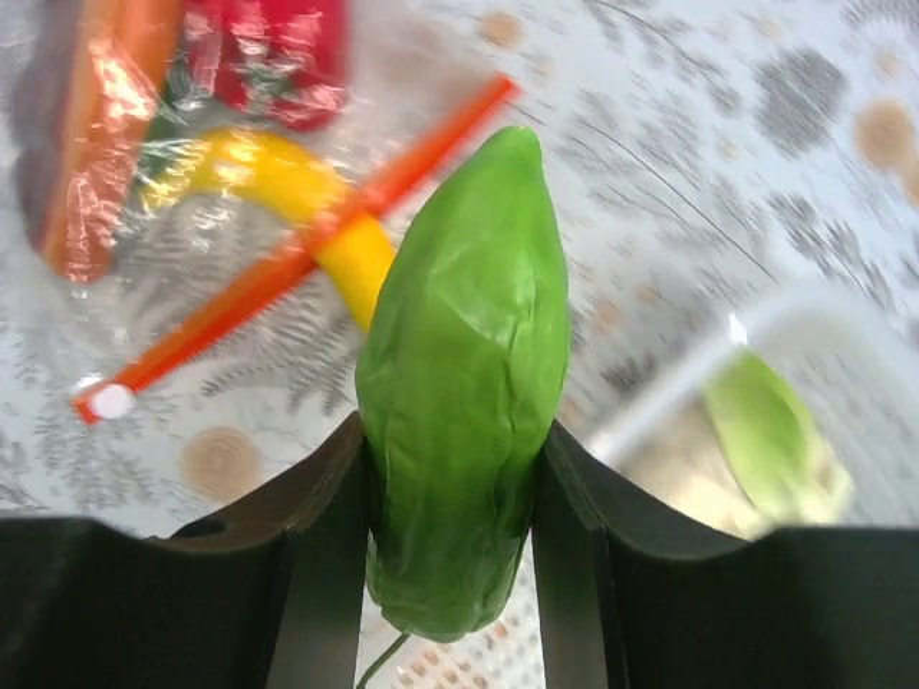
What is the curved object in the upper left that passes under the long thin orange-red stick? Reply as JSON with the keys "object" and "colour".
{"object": "toy banana", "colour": "yellow"}
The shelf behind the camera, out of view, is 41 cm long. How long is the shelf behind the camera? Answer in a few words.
41 cm
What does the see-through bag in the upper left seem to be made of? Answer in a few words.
Clear plastic
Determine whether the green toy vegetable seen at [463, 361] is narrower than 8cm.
yes
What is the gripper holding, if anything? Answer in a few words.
A green toy vegetable
